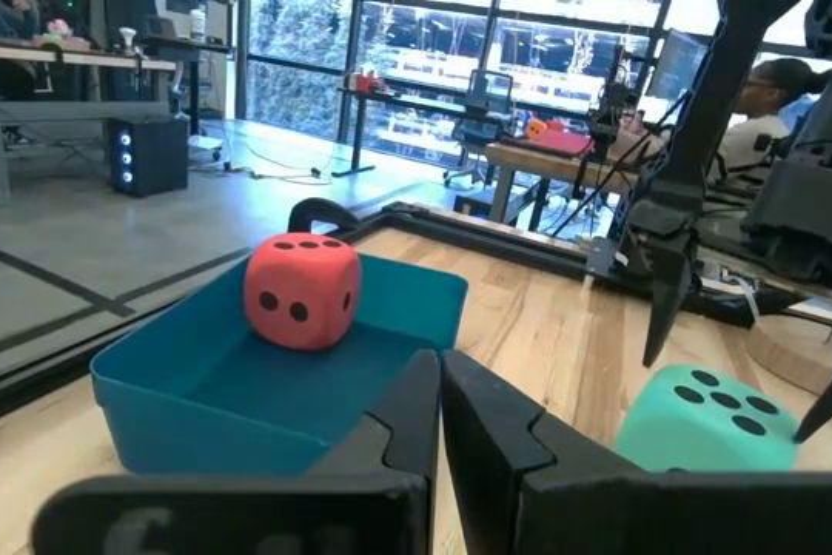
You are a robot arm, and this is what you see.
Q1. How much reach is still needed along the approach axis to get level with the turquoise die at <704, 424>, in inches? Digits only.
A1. 5.5

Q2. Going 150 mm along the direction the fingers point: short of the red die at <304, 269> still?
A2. yep

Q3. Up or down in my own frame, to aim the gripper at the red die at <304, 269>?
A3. down

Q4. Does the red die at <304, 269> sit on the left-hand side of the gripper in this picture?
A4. yep

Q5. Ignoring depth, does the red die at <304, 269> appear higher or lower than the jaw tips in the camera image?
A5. higher

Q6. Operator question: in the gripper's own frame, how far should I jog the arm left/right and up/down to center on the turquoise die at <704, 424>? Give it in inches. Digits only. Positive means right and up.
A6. 6.4, -4.5

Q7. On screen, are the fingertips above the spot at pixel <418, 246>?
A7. nope

